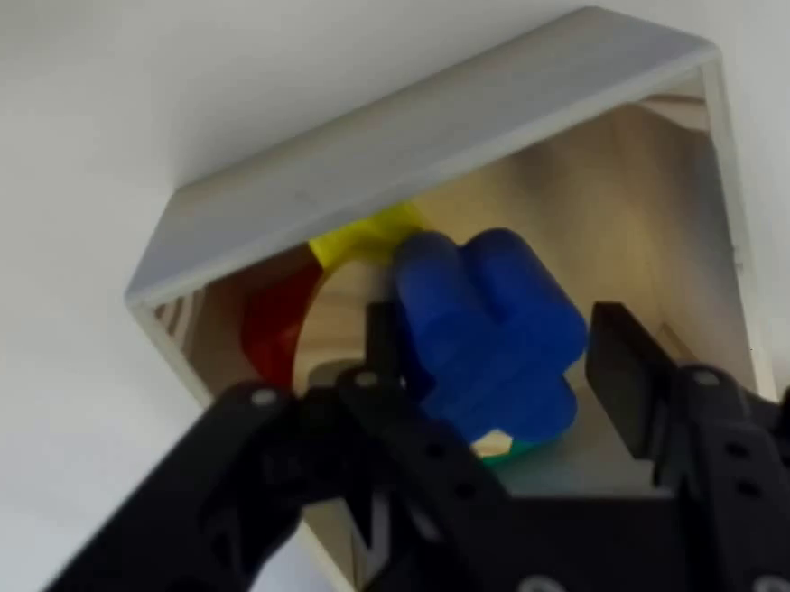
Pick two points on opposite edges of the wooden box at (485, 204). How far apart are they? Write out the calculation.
Physical span ≈ 14.3 cm
Edges: (166, 209), (741, 201)
Apparent span = √((741 - 166)² + (209 - 201)²) = 575 px
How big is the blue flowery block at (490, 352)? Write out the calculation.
Physical span ≈ 4.8 cm
Edges: (485, 231), (494, 433)
Apparent span = √((494 - 485)² + (433 - 231)²) = 202 px
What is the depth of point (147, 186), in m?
0.194
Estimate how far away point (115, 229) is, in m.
0.199
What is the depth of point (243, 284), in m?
0.205
